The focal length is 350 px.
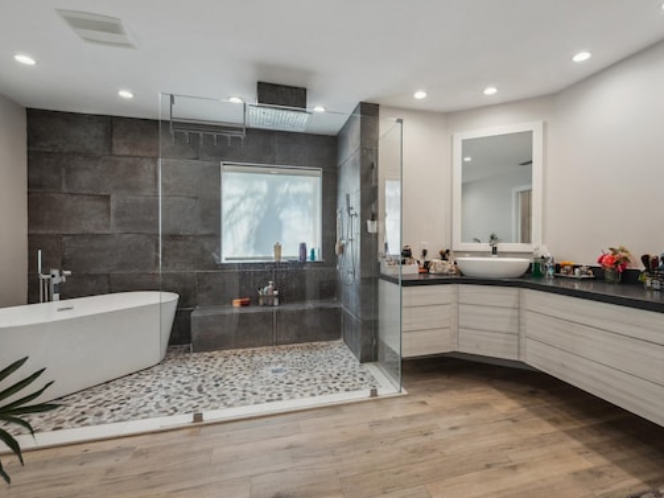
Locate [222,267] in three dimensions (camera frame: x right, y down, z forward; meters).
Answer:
(-0.91, 0.16, 3.03)

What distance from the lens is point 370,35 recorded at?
2282 millimetres

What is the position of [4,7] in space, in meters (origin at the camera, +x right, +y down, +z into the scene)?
(-1.88, -1.40, 2.18)

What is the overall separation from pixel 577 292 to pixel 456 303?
0.97 meters

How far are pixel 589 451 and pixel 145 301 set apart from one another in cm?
379

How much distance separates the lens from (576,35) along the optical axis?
7.05 ft

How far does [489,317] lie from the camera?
274 centimetres

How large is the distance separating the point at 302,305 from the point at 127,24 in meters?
2.37

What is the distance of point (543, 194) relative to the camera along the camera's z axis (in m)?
3.03

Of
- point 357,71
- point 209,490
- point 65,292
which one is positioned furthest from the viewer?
point 65,292

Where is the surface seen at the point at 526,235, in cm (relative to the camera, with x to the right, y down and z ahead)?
(180, -12, 307)

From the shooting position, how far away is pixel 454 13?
6.64 feet

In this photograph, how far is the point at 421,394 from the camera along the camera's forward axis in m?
2.69

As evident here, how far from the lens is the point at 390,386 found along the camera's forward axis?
9.26 ft

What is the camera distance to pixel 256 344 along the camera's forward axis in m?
3.17

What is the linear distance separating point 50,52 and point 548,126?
4.01m

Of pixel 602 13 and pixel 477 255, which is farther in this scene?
pixel 477 255

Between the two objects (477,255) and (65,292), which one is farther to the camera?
(65,292)

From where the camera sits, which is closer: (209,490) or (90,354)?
(209,490)

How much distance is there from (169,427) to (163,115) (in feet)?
7.37

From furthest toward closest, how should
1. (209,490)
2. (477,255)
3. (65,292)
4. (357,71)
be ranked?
(65,292)
(477,255)
(357,71)
(209,490)

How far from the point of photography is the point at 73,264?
3909 millimetres

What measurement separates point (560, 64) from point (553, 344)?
2082 mm
